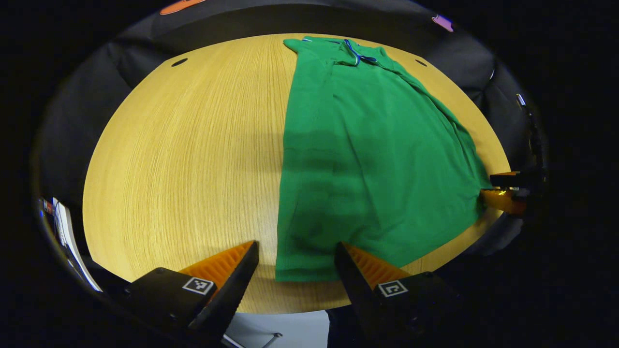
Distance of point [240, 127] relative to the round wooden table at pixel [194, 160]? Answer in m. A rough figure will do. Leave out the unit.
0.07
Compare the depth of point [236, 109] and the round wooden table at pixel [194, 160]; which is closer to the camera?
round wooden table at pixel [194, 160]
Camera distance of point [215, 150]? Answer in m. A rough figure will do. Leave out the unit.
0.15
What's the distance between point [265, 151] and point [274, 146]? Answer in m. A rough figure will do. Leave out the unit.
0.01
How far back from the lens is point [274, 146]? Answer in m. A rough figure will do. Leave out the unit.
0.16
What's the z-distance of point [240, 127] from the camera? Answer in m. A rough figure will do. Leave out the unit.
0.16
